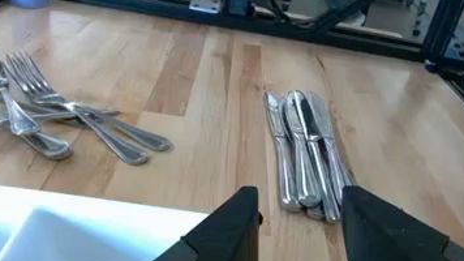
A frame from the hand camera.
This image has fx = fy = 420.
### Put a dot at the midpoint of the forks @ (16, 106) and the knives @ (304, 146): is the knives @ (304, 146) to the dot's right or left?
A: right
B: left
A: right

### Suppose a half-photo thumbnail must include the knives @ (304, 146). Which half, left or right, should it show?
A: left
B: right
B: right

